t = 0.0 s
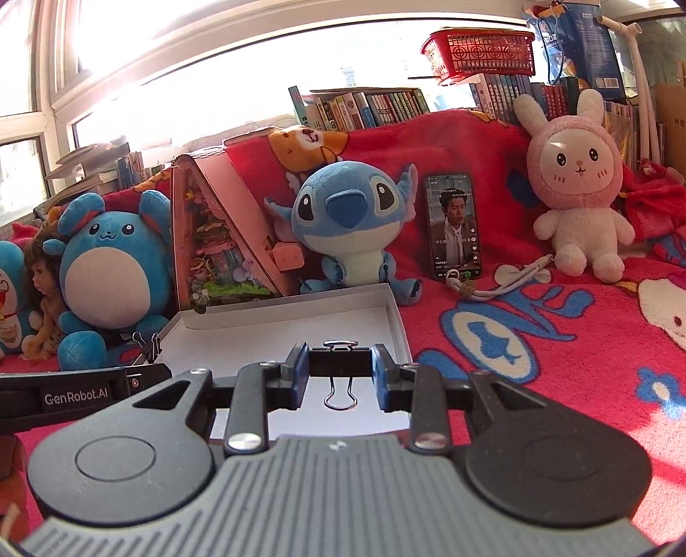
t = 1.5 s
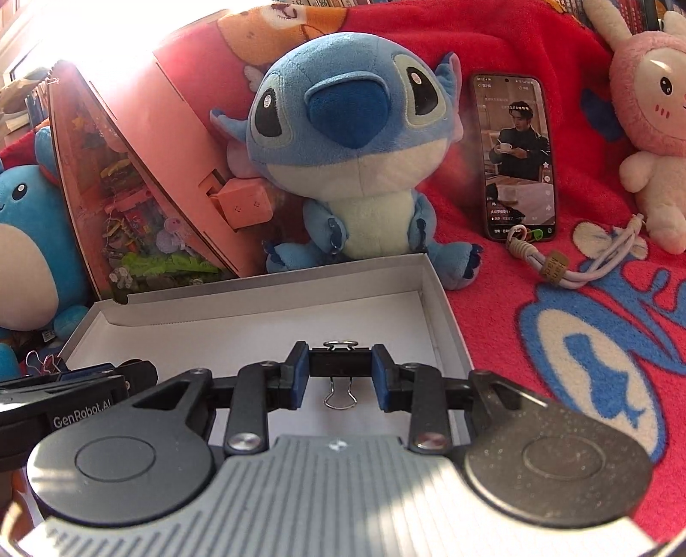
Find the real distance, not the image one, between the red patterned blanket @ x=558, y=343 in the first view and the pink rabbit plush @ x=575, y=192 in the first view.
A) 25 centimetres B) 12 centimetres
A
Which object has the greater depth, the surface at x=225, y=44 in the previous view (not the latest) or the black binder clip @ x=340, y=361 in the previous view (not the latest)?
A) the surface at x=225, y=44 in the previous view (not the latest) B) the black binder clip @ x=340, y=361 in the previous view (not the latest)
A
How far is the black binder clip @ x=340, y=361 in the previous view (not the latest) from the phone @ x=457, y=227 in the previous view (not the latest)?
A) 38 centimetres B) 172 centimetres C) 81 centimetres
A
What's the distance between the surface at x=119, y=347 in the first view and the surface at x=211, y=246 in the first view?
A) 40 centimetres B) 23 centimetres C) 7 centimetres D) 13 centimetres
B
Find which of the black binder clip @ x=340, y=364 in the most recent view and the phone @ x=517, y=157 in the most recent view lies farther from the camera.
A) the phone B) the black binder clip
A
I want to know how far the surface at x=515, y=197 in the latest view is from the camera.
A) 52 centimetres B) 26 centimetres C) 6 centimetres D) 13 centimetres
B
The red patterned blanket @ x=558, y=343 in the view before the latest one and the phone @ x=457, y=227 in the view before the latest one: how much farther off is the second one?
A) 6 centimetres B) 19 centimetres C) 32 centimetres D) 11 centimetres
B
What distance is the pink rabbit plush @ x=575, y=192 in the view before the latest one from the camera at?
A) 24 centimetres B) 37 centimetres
B
